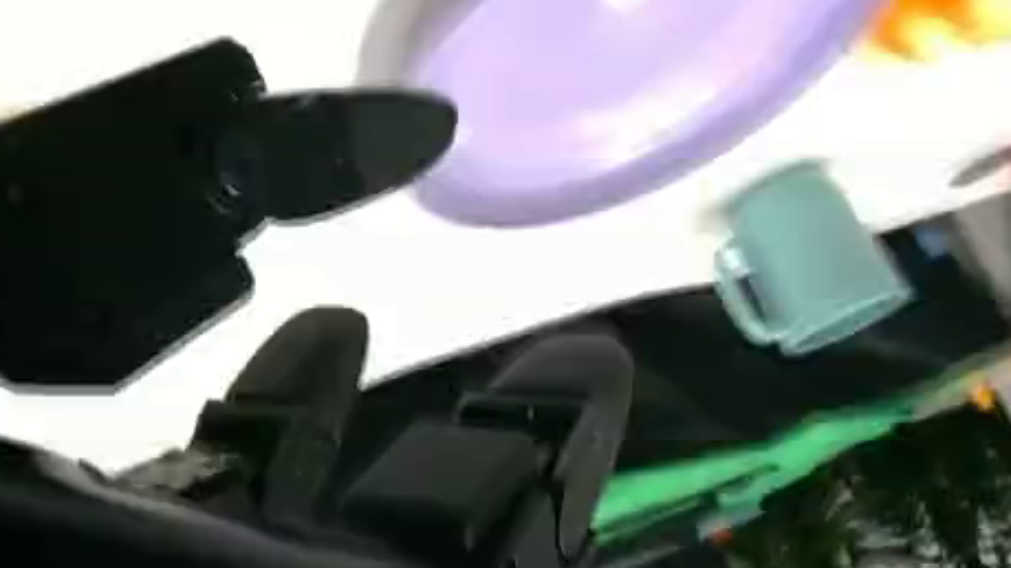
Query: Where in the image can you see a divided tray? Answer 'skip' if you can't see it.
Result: skip
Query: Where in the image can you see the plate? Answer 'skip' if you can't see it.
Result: (666,27)
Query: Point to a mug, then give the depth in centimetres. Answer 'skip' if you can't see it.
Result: (798,263), 51 centimeters
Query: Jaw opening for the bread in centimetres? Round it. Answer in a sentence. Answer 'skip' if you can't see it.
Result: skip
